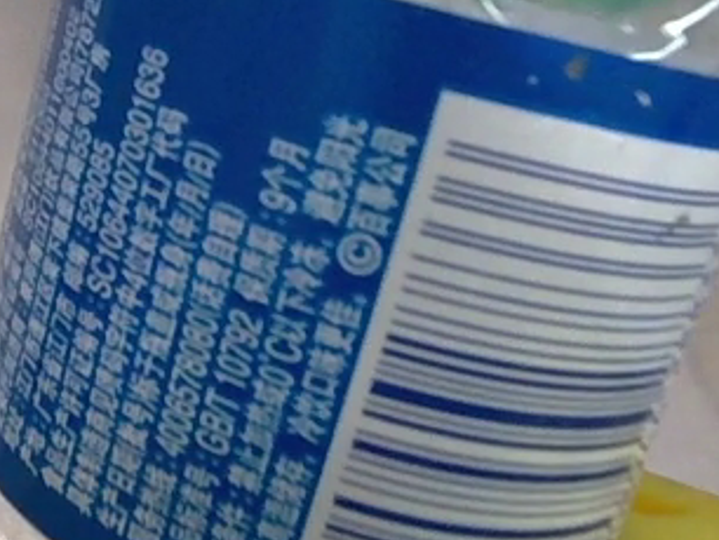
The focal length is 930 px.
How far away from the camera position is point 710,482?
339 millimetres

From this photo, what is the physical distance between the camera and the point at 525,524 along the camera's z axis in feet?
0.234

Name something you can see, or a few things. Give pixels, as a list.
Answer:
- blue label [372, 351]

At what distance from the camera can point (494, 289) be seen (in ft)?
0.211

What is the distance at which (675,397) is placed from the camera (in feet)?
1.085
